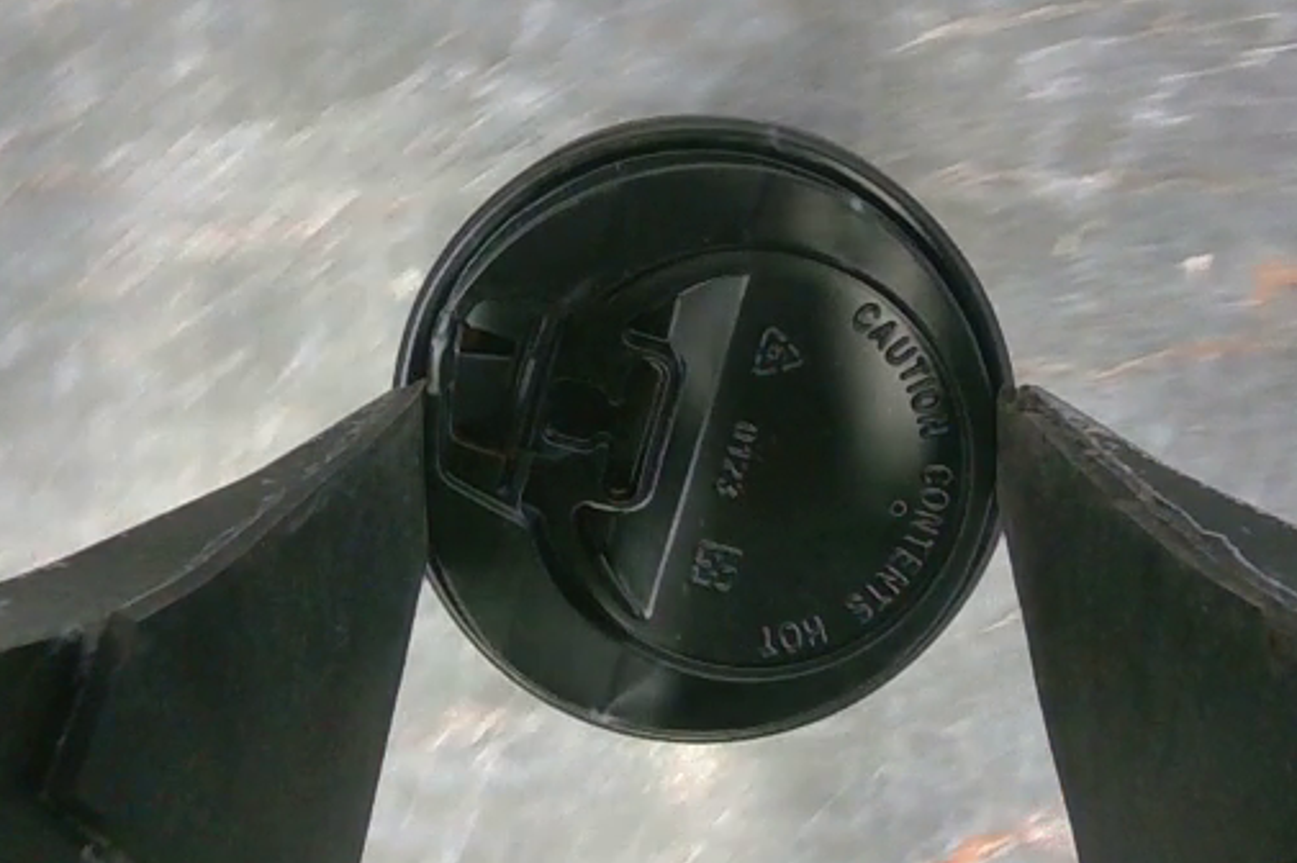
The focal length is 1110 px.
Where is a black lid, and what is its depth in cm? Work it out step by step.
Location: (705, 350)
Edges: (663, 118), (761, 732)
Size in pixels = sqrt((761 - 663)^2 + (732 - 118)^2) = 622 px
True size ≈ 8.6 cm
Depth = focal length * true size / size in pixels = 1110 * 8.6 / 622 = 15.3 cm
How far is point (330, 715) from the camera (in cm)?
10.7
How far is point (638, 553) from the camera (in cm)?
15.1
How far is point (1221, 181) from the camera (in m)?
0.27
